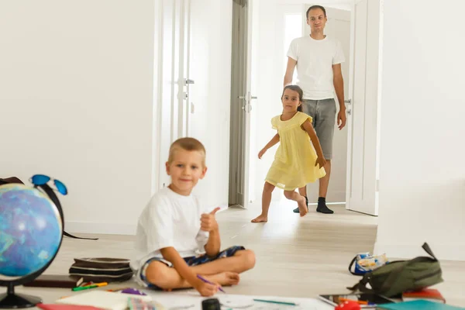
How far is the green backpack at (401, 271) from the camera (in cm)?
248.4
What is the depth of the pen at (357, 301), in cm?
235.7
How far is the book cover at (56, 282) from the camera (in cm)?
261.1
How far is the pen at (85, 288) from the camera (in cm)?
257.8
